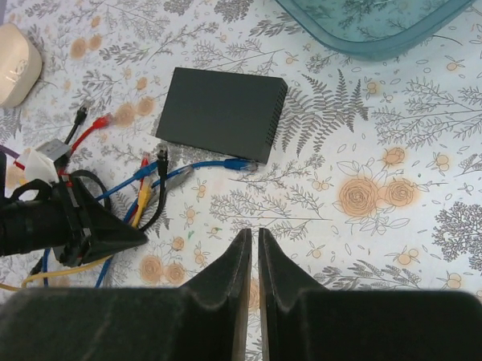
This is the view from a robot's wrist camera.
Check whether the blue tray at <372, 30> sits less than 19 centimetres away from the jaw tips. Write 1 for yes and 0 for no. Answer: 0
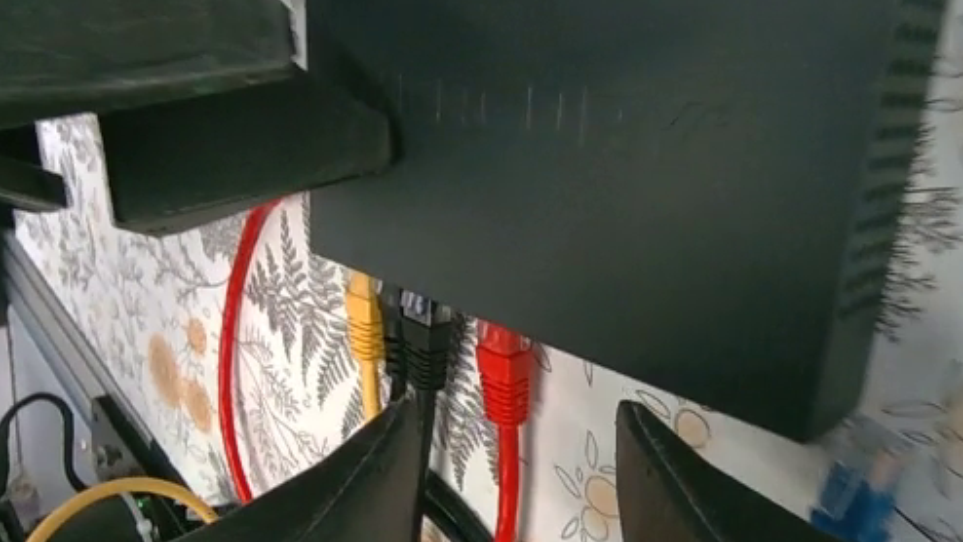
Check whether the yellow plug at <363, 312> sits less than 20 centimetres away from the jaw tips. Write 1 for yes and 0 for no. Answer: 1
